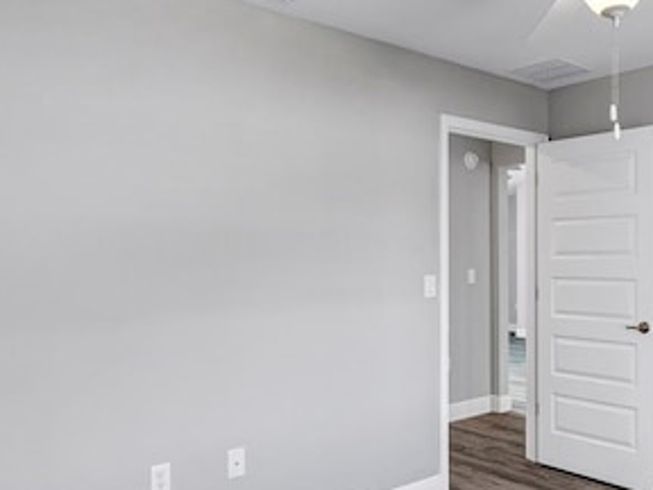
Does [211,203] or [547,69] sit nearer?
[211,203]

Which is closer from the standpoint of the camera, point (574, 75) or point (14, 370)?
point (14, 370)

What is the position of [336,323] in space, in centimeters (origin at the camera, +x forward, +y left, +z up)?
(341, -7, -39)

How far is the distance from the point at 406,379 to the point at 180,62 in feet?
6.30

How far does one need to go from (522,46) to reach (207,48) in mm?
1606

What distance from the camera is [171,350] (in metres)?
2.96

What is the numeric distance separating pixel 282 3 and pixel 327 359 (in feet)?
5.43

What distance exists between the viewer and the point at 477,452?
460 centimetres

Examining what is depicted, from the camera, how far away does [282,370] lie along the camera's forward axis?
3.24 m

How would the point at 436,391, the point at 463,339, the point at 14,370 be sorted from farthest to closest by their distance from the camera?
the point at 463,339 → the point at 436,391 → the point at 14,370

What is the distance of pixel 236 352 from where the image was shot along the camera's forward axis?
3120 mm

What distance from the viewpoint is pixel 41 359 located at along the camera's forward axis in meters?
2.69

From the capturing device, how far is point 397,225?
364cm

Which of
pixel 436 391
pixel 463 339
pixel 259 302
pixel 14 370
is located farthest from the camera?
pixel 463 339

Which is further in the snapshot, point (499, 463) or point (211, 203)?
point (499, 463)

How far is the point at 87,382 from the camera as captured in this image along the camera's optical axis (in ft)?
9.12

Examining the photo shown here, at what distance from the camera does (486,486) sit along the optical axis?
12.9ft

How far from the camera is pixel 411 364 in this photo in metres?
3.70

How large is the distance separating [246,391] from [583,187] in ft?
7.57

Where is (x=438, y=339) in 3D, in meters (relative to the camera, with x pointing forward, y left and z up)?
(3.81, -0.64, -0.53)

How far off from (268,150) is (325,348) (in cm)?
97

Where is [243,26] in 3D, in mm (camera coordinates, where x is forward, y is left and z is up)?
(3189, 341, 969)

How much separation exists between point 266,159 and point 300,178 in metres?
0.19
